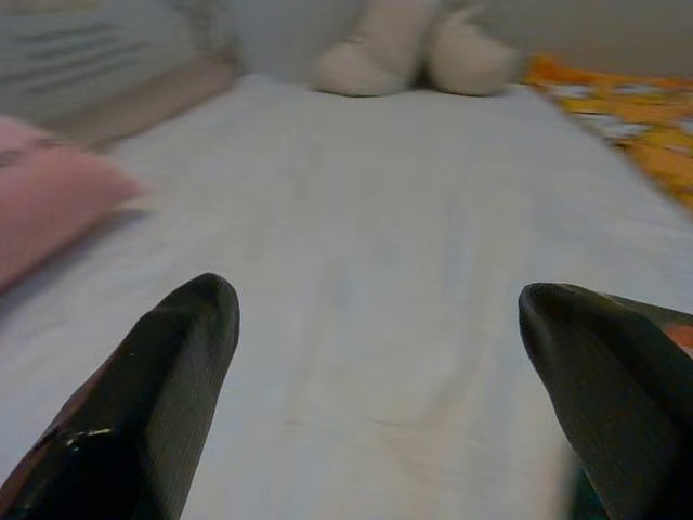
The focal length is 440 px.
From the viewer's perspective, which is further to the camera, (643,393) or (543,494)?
(543,494)

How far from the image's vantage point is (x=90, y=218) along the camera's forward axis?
1.424 ft

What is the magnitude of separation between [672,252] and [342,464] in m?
0.396

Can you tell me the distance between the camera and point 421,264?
412mm

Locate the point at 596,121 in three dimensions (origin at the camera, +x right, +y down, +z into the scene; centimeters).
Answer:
(47.2, -25.4, 82.0)

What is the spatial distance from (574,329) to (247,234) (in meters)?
0.413

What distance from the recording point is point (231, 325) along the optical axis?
0.328 feet

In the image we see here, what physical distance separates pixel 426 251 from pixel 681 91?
98.0cm

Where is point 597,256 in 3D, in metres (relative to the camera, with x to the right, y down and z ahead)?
(0.246, -0.001, 0.427)

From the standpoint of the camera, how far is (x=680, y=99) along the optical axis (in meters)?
0.946

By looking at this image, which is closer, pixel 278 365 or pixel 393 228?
pixel 278 365

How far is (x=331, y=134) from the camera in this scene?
79.5 cm

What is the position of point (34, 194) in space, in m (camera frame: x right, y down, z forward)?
(-0.262, -0.053, 0.370)

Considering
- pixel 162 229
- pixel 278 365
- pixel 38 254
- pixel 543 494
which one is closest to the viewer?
pixel 543 494

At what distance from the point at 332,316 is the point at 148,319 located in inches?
10.75

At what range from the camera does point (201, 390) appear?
7.9 cm

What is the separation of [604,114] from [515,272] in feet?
2.116

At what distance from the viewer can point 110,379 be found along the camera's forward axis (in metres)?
0.063

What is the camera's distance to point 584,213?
1.660 ft

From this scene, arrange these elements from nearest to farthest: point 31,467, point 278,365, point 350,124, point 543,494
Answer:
point 31,467 → point 543,494 → point 278,365 → point 350,124

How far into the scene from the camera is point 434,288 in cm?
37.9

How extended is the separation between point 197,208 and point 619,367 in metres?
0.505

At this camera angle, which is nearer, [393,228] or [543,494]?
[543,494]
